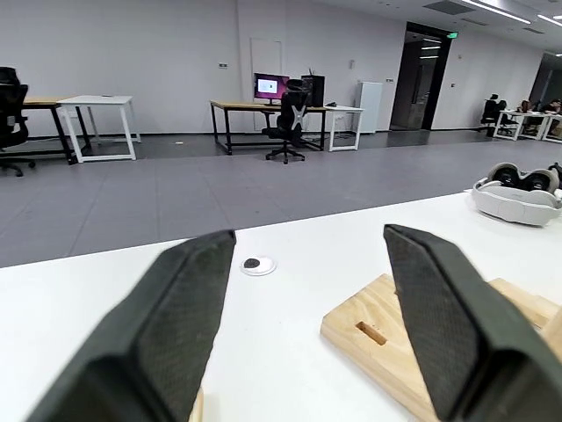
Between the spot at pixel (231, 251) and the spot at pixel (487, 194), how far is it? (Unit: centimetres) ~78.9cm.
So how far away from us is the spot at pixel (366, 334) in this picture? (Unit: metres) ~0.313m.
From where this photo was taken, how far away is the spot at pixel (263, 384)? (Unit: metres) ~0.268m.
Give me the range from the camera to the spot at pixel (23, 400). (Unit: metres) ~0.237m.
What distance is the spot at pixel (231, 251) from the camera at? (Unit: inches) ~3.8in.
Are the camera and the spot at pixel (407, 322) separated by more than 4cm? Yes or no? Yes.
